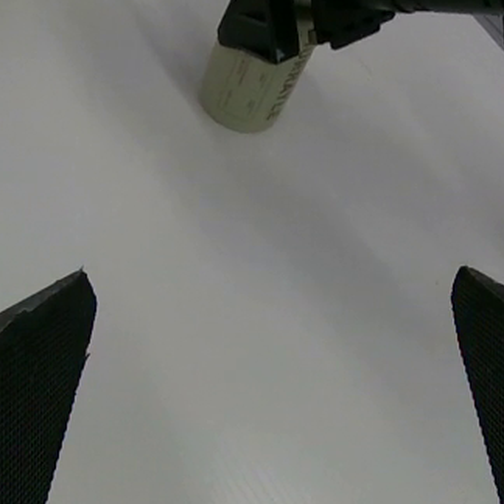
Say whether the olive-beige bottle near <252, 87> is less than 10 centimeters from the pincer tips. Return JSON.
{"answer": false}

